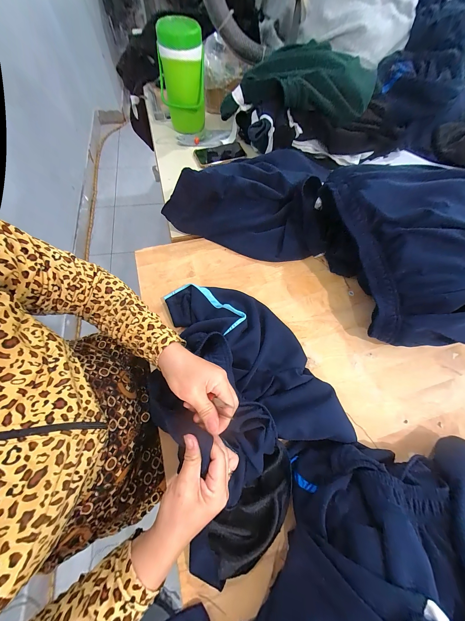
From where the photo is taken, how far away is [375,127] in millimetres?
652

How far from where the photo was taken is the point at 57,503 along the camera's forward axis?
0.207 meters

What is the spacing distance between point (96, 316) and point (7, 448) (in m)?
0.183

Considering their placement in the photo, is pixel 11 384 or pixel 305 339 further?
pixel 305 339

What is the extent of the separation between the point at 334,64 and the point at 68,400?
2.914 ft

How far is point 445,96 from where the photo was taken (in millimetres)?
706

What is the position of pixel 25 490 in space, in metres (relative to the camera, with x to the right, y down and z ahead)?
(-0.176, 0.152, 0.189)

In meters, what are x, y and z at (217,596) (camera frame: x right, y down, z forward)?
(-0.020, 0.379, 0.295)

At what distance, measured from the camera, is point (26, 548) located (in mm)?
173

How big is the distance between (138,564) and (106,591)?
0.116ft

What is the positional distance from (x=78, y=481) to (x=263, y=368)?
279 mm

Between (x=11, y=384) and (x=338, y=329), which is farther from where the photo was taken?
(x=338, y=329)

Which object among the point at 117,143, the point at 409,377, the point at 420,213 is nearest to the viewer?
the point at 420,213

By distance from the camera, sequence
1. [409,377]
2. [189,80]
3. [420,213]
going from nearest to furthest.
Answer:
[420,213], [409,377], [189,80]

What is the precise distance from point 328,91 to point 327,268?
0.421 metres

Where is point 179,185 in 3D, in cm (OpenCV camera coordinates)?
(-11.0, -26.1, 46.4)

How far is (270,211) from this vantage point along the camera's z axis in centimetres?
51.5

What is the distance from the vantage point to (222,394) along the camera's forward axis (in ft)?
0.914

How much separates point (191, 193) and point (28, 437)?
1.518ft

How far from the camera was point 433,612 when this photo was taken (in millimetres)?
212

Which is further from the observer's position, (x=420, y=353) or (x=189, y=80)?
(x=189, y=80)

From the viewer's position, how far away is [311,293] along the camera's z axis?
0.493m

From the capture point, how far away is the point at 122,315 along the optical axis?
325 mm
